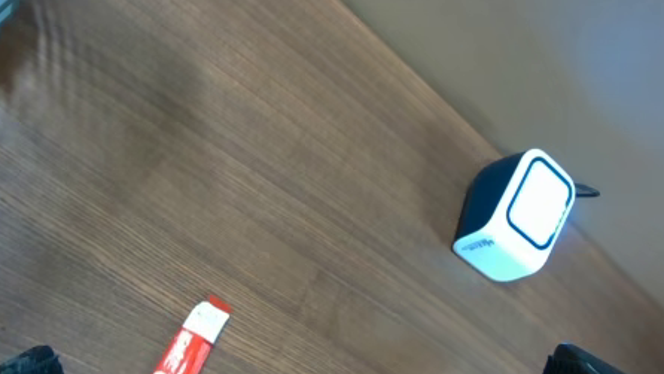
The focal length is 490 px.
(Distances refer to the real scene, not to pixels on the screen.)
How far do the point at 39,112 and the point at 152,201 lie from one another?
0.100 m

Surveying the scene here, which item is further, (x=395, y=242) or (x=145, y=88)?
(x=395, y=242)

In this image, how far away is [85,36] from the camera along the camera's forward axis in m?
0.367

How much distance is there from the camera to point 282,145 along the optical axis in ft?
1.454

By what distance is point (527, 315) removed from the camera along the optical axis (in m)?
0.573

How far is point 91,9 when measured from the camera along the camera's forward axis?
0.376 m

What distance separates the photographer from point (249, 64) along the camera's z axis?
448mm

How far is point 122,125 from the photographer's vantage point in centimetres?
36.3

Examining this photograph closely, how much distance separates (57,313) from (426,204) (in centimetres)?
36.5

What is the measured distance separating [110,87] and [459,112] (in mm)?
407

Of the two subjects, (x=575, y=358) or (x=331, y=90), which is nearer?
(x=575, y=358)

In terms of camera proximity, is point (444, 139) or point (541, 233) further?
point (444, 139)

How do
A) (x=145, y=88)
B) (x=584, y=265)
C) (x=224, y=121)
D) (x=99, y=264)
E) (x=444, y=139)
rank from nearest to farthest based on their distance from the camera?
1. (x=99, y=264)
2. (x=145, y=88)
3. (x=224, y=121)
4. (x=444, y=139)
5. (x=584, y=265)

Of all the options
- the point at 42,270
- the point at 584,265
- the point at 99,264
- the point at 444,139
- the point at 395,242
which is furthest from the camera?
the point at 584,265

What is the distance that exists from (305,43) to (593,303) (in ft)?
1.667

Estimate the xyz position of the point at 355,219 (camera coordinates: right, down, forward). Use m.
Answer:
(0.021, 0.032, 0.467)

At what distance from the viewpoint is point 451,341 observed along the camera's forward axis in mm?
492

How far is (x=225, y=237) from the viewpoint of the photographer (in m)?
0.385

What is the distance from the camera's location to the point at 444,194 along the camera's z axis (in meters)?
0.550

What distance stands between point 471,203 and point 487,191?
2.6cm

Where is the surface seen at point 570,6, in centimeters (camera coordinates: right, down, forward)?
(22.4, -16.9, 46.8)

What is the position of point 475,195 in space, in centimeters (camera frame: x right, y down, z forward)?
(15.8, 1.0, 54.5)

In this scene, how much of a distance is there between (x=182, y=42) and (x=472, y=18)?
0.296 m
